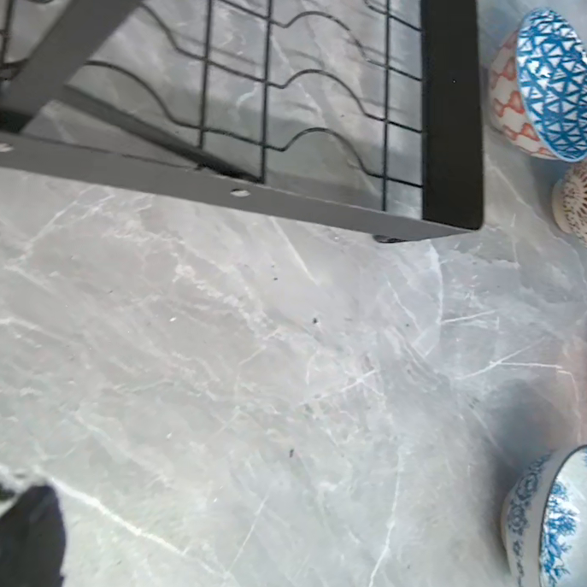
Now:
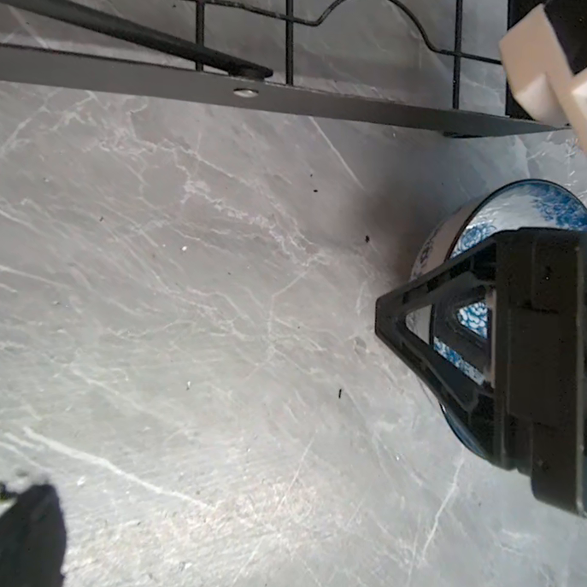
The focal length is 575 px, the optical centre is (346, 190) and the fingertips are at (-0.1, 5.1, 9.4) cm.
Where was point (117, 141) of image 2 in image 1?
[127, 230]
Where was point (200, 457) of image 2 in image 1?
[174, 503]
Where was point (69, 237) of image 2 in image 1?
[85, 304]
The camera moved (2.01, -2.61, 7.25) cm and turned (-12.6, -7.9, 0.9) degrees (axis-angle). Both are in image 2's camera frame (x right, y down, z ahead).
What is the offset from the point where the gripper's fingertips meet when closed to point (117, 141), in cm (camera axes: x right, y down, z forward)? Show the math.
In image 1: (127, 230)
Lens distortion: small
Without the rotation = (127, 230) rotated by (12.6, 7.9, -0.9) degrees = (212, 106)
Parallax in x = 212 - 117 = 95 px
Pixels from centre = 212 - 346 = -134 px
Depth = (focal length × move right - pixels from centre × move ahead) / parallax = (575 × 2.01 - (-134) × 7.25) / 95 = (1155.75 - (-971.5)) / 95 = 2127.25 / 95 = 22.4 cm
Right of the camera = (x - centre x) × depth / focal length = (117 - 346) × 22.4 / 575 = -8.9 cm
Down from the camera = (y - centre y) × depth / focal length = (141 - 190) × 22.4 / 575 = -1.9 cm
From the fingertips = (right, down, depth) - fingertips = (-8.9, -1.9, 22.4) - (-0.1, 5.1, 9.4) = (-8.8, -7.0, 13.0) cm
Would the fingertips close on that exact spot? no
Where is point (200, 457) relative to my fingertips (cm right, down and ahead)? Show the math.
In image 1: (174, 503)
Lens distortion: small
Without the rotation = (174, 503) rotated by (12.6, 7.9, -0.9) degrees = (272, 350)
Parallax in y = 350 - 457 = -107 px
Pixels from centre = 350 - 190 = 160 px
Depth = (focal length × move down - pixels from centre × move ahead) / parallax = (575 × (-2.61) - 160 × 7.25) / (-107) = (-1500.75 - 1160) / (-107) = -2660.75 / (-107) = 24.9 cm
Right of the camera ≈ -6.3 cm
Down from the camera ≈ 10.8 cm
From the fingertips = (right, down, depth) - fingertips = (-6.3, 10.8, 24.9) - (-0.1, 5.1, 9.4) = (-6.2, 5.7, 15.5) cm
Would the fingertips close on that exact spot? no
